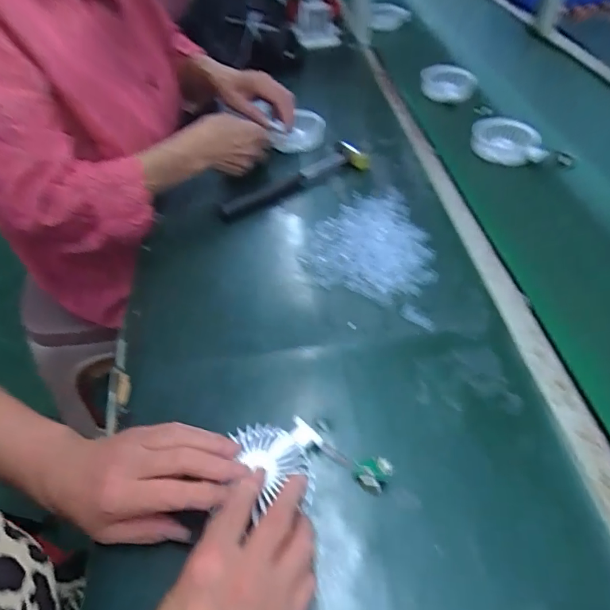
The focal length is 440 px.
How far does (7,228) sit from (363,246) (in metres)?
0.492

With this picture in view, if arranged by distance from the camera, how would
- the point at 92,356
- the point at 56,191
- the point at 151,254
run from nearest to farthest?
1. the point at 56,191
2. the point at 151,254
3. the point at 92,356

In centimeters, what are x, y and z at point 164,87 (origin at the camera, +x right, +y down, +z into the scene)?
(-20.3, -31.5, 63.3)

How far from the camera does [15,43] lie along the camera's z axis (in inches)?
17.02

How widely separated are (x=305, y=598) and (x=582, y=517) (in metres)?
0.228

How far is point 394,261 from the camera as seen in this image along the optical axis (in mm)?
520

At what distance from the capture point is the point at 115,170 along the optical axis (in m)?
0.516

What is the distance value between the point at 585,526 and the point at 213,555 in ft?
0.927

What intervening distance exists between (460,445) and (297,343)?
0.609ft

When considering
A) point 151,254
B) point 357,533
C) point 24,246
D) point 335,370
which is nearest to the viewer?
point 357,533

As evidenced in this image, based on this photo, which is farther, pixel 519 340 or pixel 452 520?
pixel 519 340

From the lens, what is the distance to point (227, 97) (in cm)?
67.6

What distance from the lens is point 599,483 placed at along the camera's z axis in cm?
35.9

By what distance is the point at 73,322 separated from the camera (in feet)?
2.478

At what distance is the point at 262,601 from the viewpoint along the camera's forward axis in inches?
9.96

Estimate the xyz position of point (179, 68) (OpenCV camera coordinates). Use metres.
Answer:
(-0.214, -0.403, 0.745)

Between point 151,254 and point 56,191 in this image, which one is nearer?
point 56,191

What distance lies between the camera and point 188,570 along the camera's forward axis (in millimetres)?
260

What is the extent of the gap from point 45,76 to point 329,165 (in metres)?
0.372

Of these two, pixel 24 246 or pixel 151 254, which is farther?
pixel 24 246

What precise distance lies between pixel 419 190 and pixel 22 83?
1.596 feet

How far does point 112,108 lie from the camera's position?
1.748ft

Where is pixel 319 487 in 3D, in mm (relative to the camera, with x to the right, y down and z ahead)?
(12, 151, 361)
